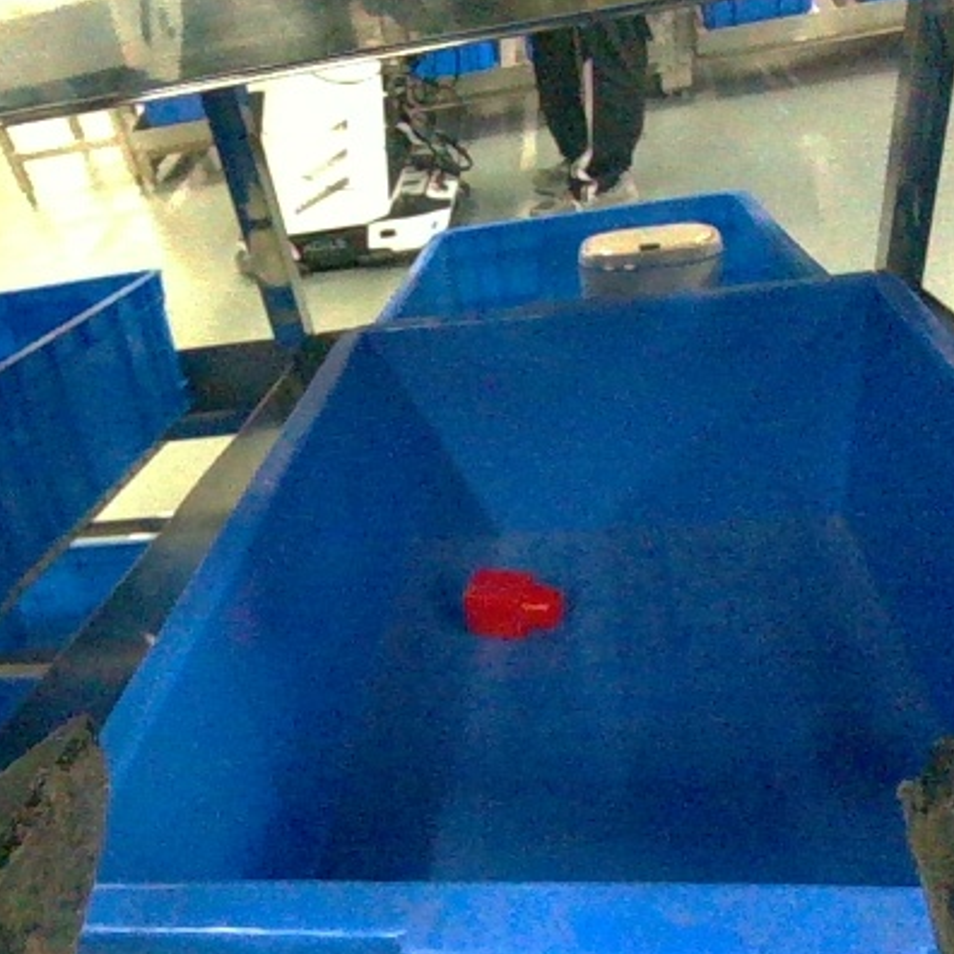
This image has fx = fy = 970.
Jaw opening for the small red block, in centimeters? 4.6 cm
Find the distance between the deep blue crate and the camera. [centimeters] 22.8 cm
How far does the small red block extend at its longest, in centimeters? 6.8 cm
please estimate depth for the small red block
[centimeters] 62.0 cm
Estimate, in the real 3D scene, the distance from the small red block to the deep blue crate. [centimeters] 39.7 cm
